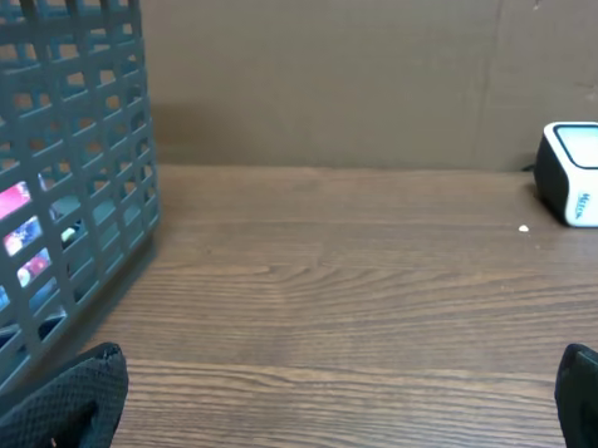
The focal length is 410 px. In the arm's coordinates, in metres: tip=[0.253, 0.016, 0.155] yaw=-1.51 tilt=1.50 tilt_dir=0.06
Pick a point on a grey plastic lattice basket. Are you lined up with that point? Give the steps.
Grey plastic lattice basket: at (42, 126)
Spot straight below the gripper: below the picture
Offset right in the picture ≈ -0.168 m
Offset up in the picture ≈ 0.160 m
Picture right, in the arm's axes = (cos(yaw), sin(yaw)) = (cos(-1.51), sin(-1.51)) = (0.061, -0.998)
Picture up, in the arm's axes = (-sin(yaw), cos(yaw)) = (0.998, 0.061)
Move = offset right × picture right + offset up × picture up = -0.168 × (0.061, -0.998) + 0.160 × (0.998, 0.061) = (0.149, 0.177) m
New position = tip + move = (0.253, 0.016) + (0.149, 0.177) = (0.402, 0.193) m
Length of the move = √(0.149² + 0.177²) = 0.231 m
Lined up (within 0.02 m)? 0.231 ≥ 0.02, so no
